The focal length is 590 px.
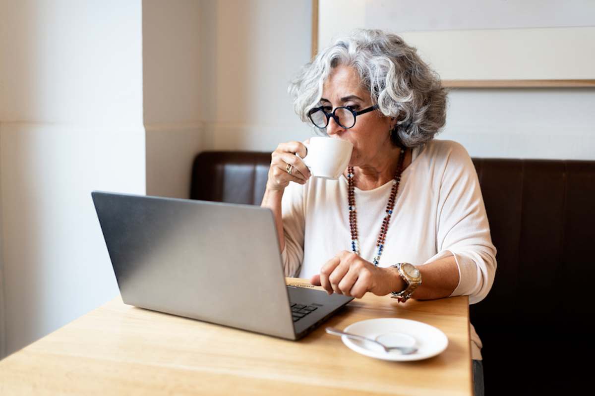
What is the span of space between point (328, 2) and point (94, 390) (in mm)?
1654

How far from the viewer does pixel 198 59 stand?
2205mm

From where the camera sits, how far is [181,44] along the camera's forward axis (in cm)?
207

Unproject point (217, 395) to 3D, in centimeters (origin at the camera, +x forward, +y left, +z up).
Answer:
(75, 10, -25)

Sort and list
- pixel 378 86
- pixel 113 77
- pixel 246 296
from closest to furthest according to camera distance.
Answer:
1. pixel 246 296
2. pixel 378 86
3. pixel 113 77

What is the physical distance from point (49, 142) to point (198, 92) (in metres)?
0.57

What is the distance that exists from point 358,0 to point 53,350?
5.24 ft

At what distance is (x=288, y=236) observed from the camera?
1.59m

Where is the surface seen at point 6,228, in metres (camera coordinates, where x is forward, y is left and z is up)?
(2.02, 1.00, -0.10)

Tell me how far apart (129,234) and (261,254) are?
26cm

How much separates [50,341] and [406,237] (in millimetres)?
862

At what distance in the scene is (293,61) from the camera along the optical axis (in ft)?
7.12

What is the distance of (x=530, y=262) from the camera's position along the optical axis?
179cm

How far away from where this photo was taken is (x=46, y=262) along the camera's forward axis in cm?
200

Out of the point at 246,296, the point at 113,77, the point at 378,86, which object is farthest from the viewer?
the point at 113,77

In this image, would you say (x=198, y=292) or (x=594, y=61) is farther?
(x=594, y=61)

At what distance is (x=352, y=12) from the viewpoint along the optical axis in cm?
208

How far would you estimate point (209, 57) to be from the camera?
2238mm

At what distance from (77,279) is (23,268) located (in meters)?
0.20

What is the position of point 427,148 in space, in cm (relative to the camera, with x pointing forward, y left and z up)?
(156, -34, 13)

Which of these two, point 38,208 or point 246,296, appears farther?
point 38,208

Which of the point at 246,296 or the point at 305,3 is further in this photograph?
the point at 305,3

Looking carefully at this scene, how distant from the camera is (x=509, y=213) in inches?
71.2
